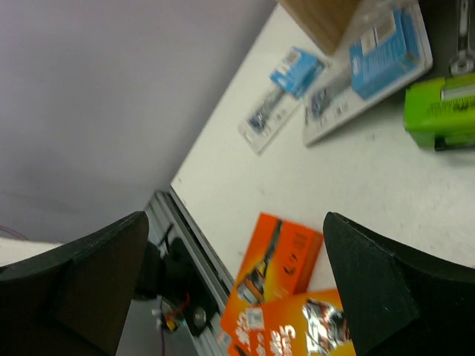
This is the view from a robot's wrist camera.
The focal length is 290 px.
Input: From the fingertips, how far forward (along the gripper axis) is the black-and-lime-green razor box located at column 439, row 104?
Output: 151 mm forward.
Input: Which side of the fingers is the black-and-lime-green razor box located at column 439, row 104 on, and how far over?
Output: For the black-and-lime-green razor box located at column 439, row 104: 199 mm to the right.
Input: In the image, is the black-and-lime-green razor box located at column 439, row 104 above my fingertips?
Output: Yes.
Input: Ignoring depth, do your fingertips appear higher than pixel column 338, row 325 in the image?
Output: Yes.
